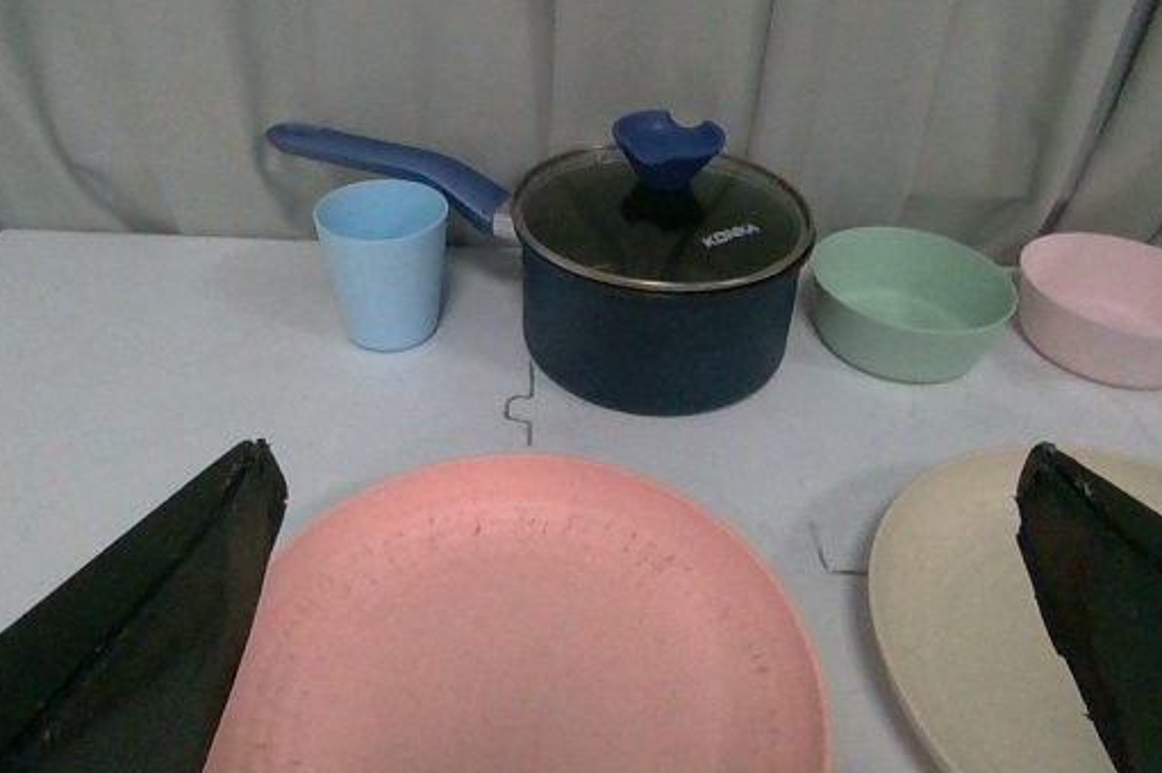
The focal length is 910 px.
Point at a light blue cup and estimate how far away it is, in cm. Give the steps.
Pixel: (394, 296)
Edges: (380, 180), (380, 348)
Apparent size = 348 − 180 = 168 px
Actual size ≈ 10.3 cm
Distance from the camera = focal length × actual size / apparent size = 910 × 10.3 / 168 = 55.8 cm
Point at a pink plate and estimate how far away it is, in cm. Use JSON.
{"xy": [540, 621], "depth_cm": 38.2}
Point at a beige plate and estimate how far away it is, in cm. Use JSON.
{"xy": [935, 530], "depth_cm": 41.5}
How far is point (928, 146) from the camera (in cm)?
59.1
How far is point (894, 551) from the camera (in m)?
0.395
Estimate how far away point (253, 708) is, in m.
0.340
